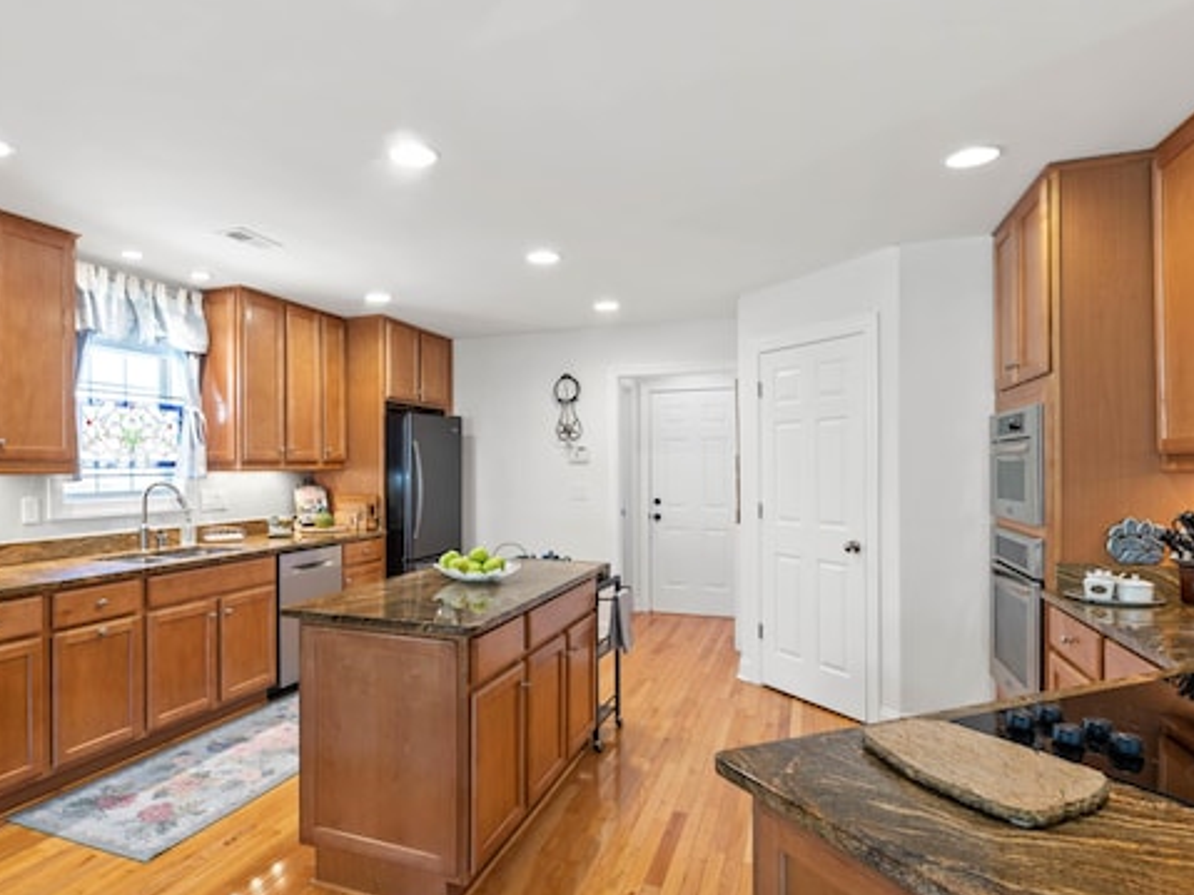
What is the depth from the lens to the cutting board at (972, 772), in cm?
96.4
